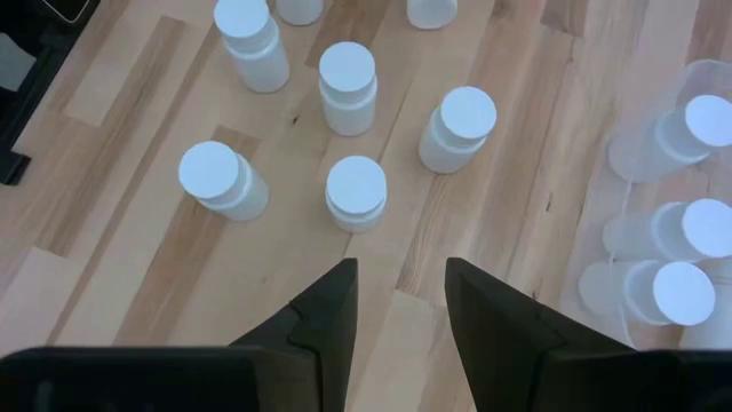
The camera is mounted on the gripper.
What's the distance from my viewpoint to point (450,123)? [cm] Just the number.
23.0
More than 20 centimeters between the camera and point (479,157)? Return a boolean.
true
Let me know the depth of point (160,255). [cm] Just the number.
27.7
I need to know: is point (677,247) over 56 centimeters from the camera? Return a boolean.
false
